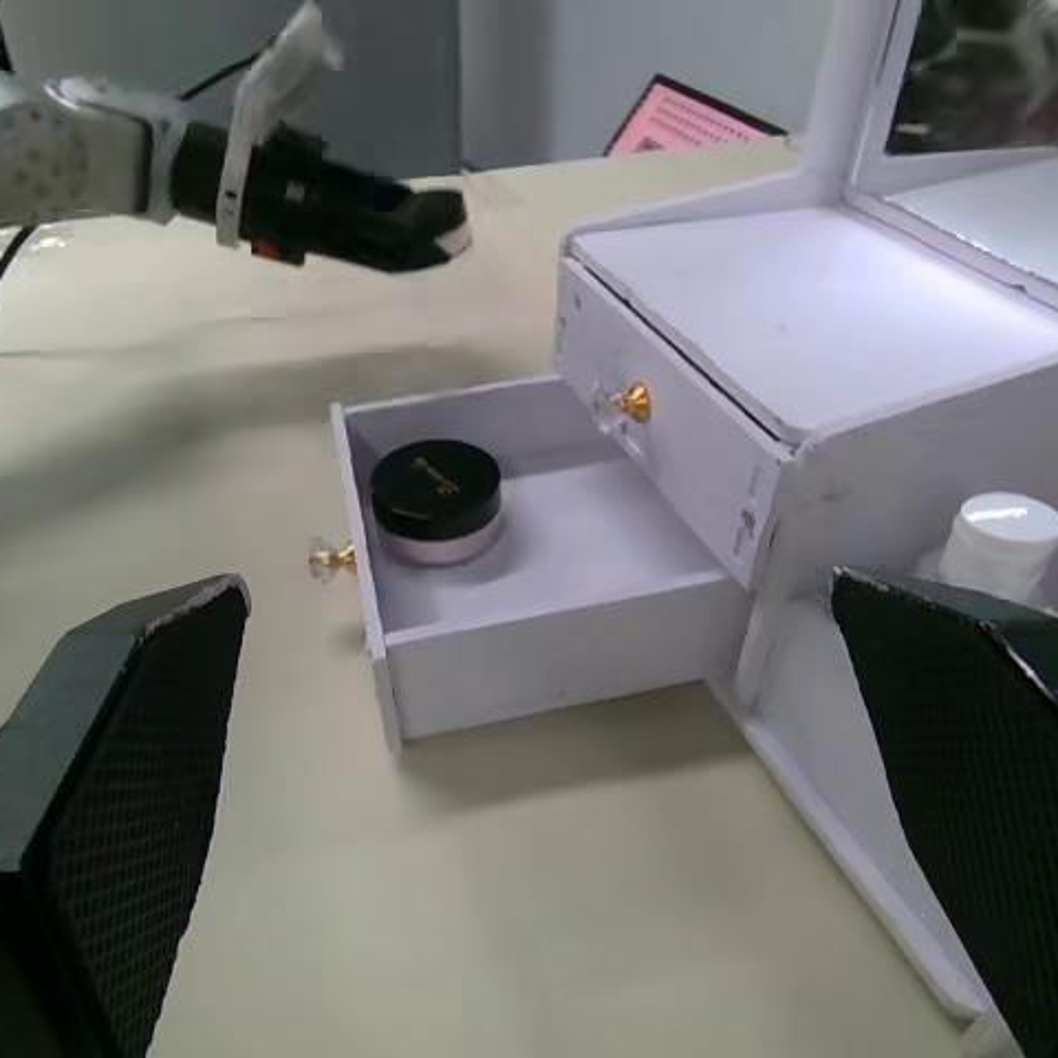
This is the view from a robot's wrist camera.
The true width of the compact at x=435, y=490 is 5 centimeters.
